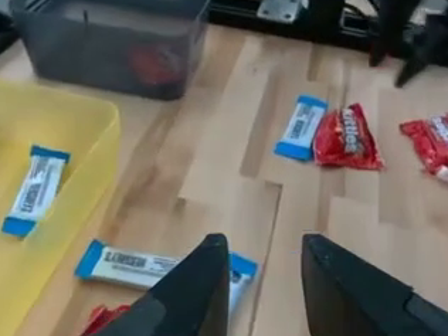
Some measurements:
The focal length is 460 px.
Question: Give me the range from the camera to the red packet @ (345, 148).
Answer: 18 inches

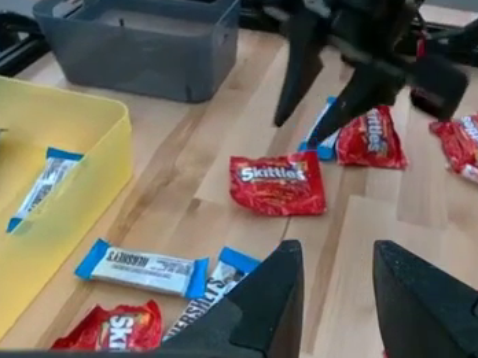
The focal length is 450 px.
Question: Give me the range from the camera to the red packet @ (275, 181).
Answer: 16 inches

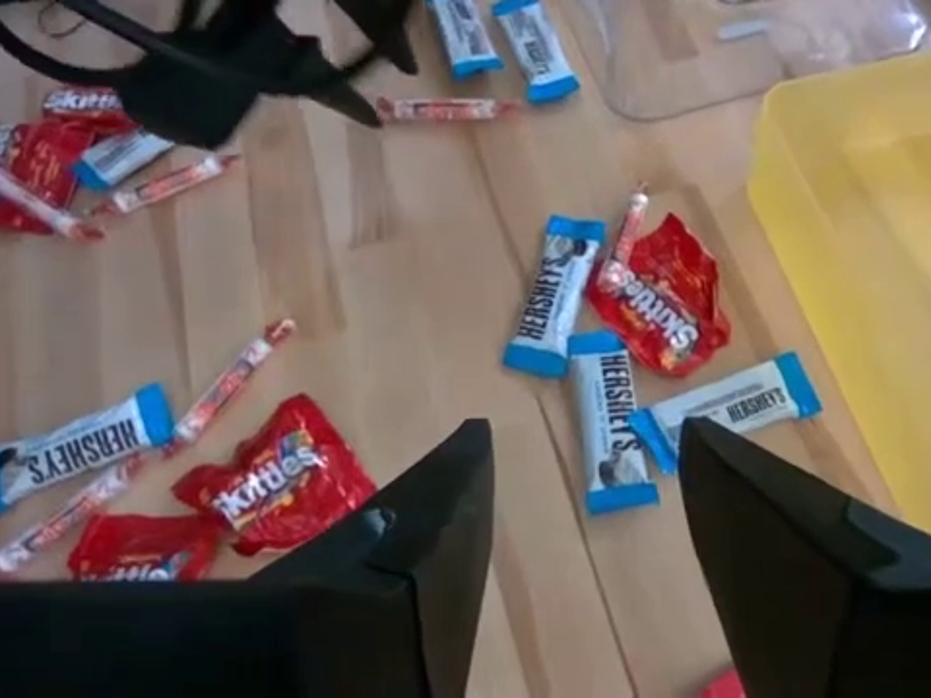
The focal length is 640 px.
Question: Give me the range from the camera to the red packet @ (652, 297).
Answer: 13 inches

